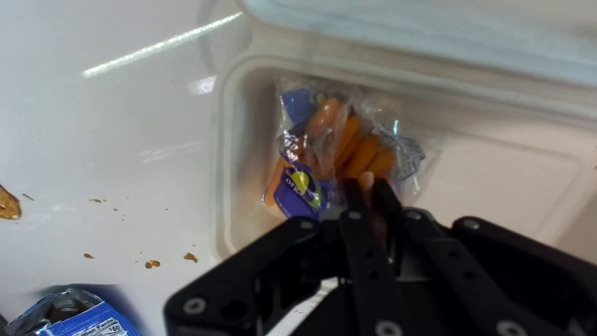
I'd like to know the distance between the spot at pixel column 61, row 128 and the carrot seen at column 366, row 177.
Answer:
22.6cm.
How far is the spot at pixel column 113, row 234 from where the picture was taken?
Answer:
31.1cm.
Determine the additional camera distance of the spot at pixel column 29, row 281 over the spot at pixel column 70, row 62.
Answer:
16.5cm.
